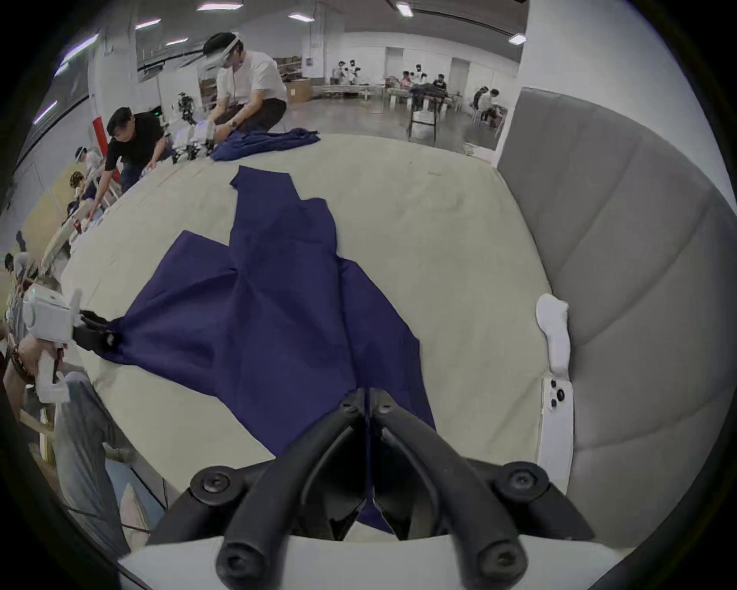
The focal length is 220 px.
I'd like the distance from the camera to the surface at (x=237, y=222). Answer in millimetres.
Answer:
roughly 387 millimetres
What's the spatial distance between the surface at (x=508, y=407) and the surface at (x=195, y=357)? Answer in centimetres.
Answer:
roughly 43.3 centimetres
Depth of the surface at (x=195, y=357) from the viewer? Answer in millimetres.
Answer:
roughly 234 millimetres
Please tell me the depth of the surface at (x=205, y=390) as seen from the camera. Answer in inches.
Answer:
roughly 8.5 inches
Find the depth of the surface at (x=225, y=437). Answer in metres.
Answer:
roughly 0.192 metres
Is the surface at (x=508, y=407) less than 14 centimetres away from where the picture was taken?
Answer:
no
